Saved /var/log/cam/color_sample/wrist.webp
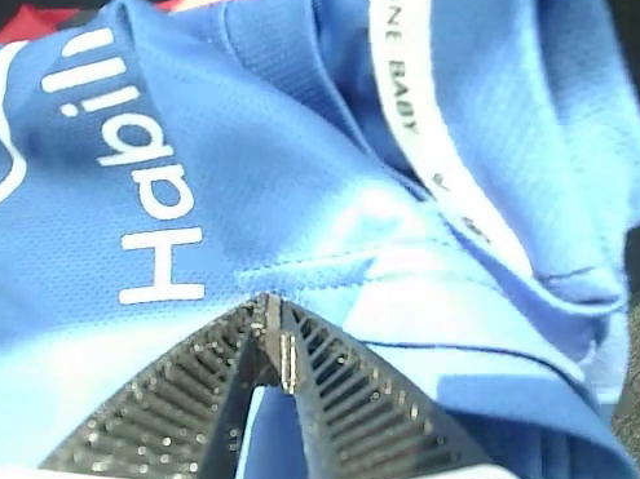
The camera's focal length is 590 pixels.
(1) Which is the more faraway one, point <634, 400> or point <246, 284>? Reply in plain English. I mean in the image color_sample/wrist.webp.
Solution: Point <634, 400>, I'd say.
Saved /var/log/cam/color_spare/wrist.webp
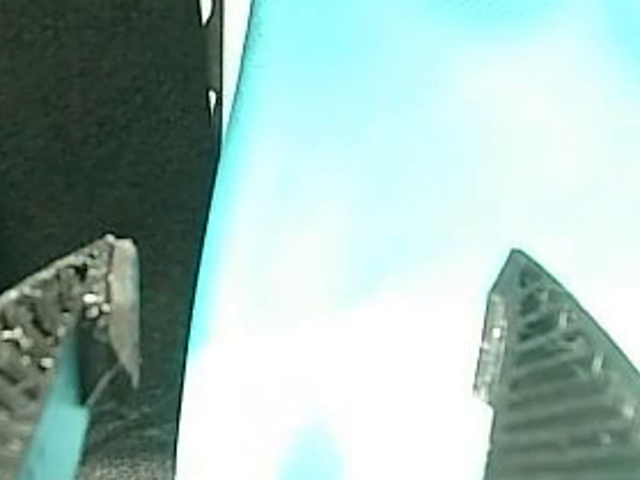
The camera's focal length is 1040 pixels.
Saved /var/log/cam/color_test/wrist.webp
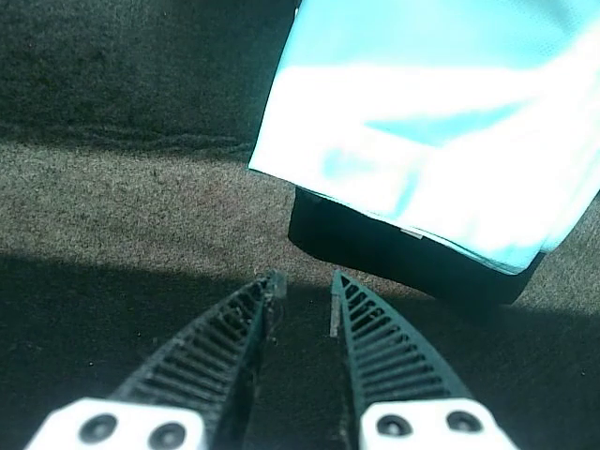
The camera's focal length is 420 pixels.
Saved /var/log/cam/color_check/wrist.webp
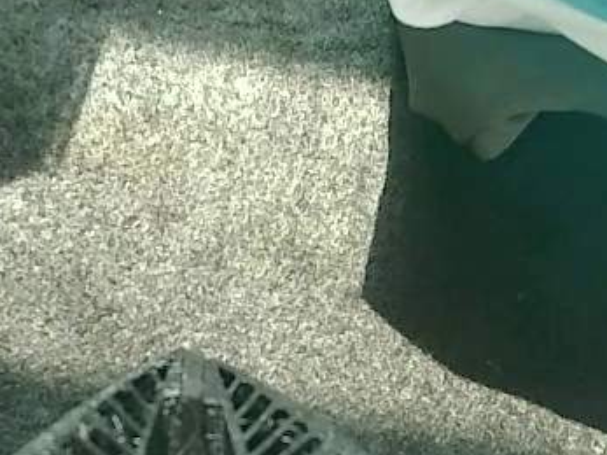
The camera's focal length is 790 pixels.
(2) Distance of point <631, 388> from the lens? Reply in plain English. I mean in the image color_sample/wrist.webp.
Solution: Somewhere near 24.5 centimetres.
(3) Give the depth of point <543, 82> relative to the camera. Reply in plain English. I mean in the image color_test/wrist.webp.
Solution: Point <543, 82> sits about 20.3 centimetres away.
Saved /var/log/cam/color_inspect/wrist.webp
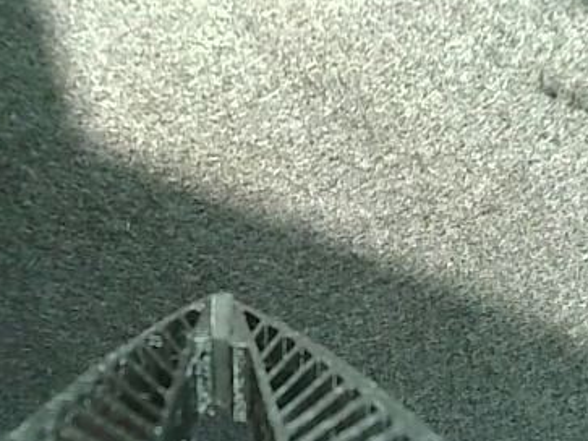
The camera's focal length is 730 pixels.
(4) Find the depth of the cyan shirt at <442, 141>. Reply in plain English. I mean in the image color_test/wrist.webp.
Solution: It's roughly 20.6 centimetres from the lens.
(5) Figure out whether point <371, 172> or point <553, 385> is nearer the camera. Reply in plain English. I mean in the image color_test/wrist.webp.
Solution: point <371, 172>
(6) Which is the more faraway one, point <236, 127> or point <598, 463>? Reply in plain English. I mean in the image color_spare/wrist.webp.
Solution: Point <236, 127> is the farther one.
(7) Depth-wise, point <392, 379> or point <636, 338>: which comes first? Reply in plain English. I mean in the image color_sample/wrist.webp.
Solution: point <392, 379>
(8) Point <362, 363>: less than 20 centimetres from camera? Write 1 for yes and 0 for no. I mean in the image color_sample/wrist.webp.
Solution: 1
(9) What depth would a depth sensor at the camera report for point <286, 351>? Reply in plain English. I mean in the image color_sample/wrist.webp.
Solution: Maybe 11.5 centimetres.
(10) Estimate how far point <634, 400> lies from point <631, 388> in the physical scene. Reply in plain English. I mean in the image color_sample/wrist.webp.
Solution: That's roughly 0.5 centimetres.
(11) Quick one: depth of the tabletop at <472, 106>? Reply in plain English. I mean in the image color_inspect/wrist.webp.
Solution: The camera is 16.0 centimetres from the tabletop at <472, 106>.
